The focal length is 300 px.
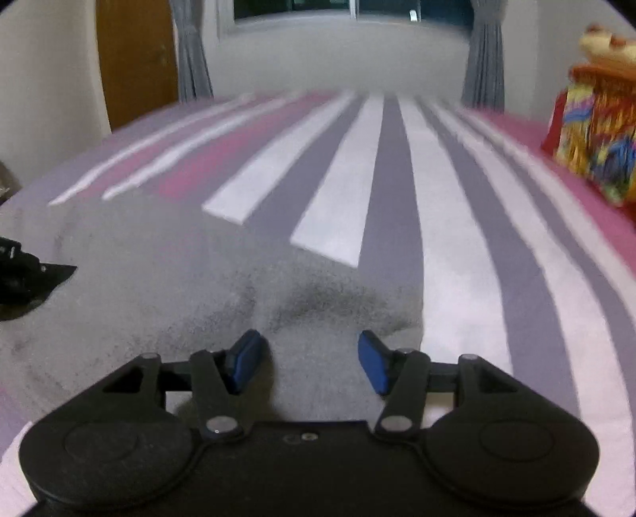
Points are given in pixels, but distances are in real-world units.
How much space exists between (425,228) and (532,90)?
1.999 metres

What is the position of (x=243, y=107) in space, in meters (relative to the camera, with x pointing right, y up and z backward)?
(-0.212, 0.504, -0.791)

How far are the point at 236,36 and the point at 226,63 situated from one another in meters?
0.205

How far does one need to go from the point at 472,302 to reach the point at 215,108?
38.14 inches

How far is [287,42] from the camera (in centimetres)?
145.2

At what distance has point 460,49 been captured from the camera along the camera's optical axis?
4.133 feet

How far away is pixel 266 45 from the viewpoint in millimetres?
1476

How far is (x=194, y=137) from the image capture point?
1.800ft

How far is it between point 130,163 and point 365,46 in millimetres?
1635

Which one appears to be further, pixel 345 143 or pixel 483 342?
pixel 345 143

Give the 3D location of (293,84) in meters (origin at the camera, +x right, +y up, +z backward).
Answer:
(-0.123, 1.201, -1.619)

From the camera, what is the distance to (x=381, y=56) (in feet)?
4.664

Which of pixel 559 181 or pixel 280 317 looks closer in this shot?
pixel 280 317

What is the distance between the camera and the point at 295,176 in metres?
0.333

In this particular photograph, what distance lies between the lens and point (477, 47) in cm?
115.2

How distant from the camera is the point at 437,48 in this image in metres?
1.302

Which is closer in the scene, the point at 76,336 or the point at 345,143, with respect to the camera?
the point at 76,336

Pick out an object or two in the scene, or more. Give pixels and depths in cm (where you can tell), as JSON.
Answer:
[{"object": "pants", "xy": [179, 278], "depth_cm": 17.9}, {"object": "wooden door", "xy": [135, 60], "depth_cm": 152.1}, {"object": "folded colourful blanket", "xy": [596, 131]}, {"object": "bed sheet", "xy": [390, 179], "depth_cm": 32.3}]
